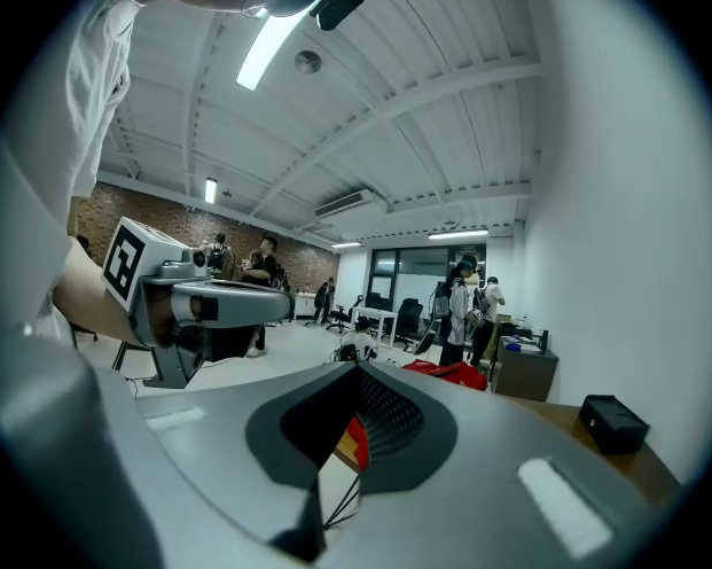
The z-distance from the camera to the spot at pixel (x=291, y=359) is 230 cm.
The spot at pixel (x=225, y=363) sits 177 cm from the camera.
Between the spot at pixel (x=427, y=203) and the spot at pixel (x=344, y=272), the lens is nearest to the spot at pixel (x=427, y=203).
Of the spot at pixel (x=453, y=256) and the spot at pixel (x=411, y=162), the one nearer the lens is the spot at pixel (x=411, y=162).
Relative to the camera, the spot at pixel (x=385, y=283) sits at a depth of 461 cm.
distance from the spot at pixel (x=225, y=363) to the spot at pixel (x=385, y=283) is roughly 386 cm
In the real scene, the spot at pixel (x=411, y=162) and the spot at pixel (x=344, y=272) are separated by 363 cm, point to point.
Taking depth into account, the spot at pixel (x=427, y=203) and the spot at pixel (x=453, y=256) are 174 cm apart.
